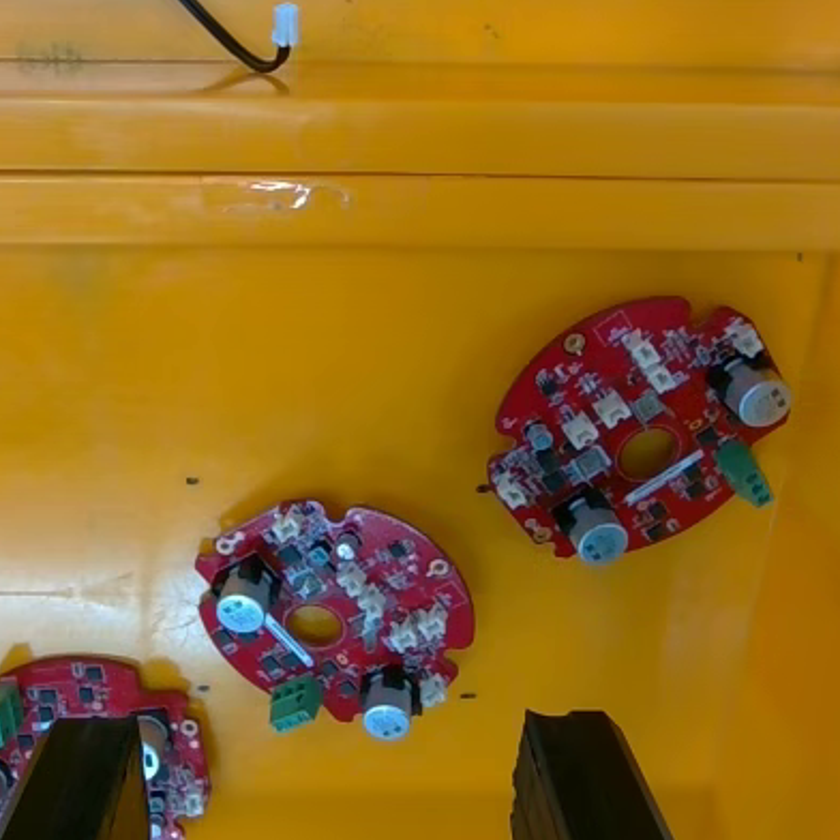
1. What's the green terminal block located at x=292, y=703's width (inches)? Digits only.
0.7
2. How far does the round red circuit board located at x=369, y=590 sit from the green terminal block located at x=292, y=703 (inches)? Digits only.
2.1
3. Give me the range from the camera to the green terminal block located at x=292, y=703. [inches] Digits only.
11.3
